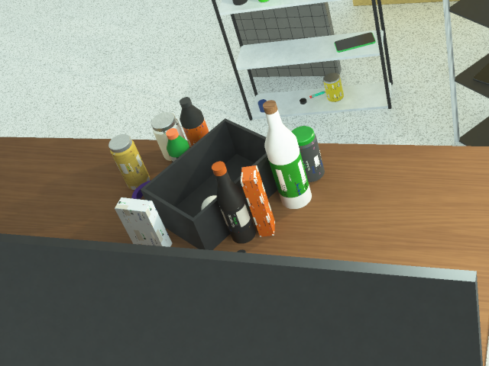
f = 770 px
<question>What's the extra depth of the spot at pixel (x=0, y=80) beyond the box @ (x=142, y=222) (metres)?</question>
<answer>It's 2.40 m deeper.</answer>
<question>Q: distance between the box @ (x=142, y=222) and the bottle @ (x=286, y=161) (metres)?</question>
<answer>It comes to 0.37 m.</answer>
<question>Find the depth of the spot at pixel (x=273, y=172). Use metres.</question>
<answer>Maybe 1.81 m.</answer>
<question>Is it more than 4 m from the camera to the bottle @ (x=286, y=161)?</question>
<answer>no</answer>
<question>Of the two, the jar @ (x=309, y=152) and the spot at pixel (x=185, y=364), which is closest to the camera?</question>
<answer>The spot at pixel (x=185, y=364), I think.</answer>
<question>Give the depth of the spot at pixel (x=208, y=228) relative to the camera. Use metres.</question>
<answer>Estimated at 1.81 m.</answer>
